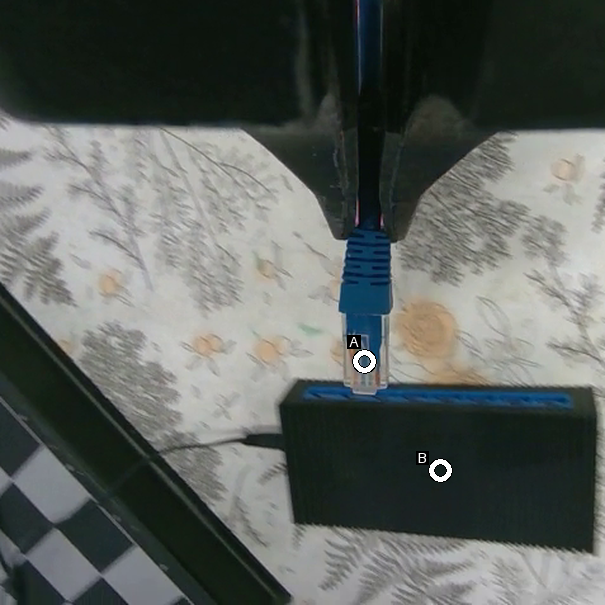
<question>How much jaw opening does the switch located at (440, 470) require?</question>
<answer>2.7in.</answer>
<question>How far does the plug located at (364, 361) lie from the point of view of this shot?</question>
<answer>5.4in.</answer>
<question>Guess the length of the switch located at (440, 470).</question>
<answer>5.4in.</answer>
